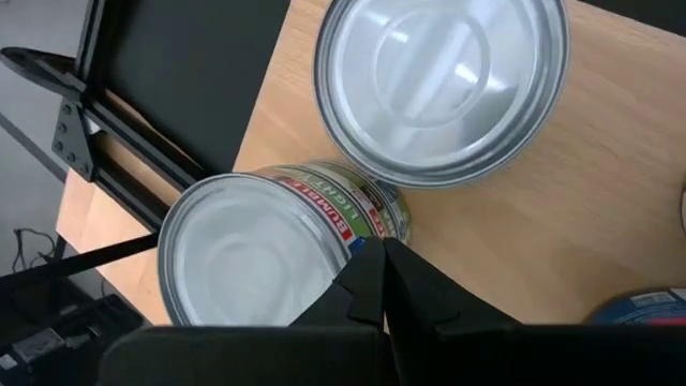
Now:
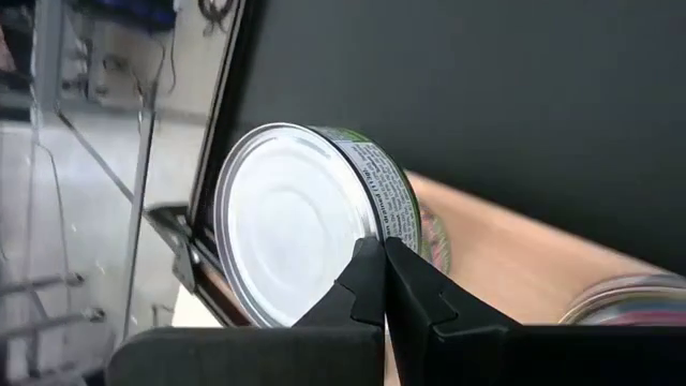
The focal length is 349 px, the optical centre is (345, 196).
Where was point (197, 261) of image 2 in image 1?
[96, 130]
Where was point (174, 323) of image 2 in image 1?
[58, 225]
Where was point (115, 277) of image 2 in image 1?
out of view
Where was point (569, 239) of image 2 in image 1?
out of view
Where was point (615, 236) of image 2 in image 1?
out of view
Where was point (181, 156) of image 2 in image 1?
[46, 39]
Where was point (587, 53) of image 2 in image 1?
out of view
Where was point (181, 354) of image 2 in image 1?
on the gripper
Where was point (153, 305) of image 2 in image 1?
[16, 228]
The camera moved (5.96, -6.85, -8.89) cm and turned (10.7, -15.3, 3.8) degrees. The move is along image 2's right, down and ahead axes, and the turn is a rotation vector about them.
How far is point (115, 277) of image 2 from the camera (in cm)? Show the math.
In image 1: out of view, so can't triangulate
Depth by eye: about 284.8 cm
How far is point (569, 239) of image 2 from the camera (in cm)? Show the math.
In image 1: out of view, so can't triangulate
Depth by eye: about 19.1 cm
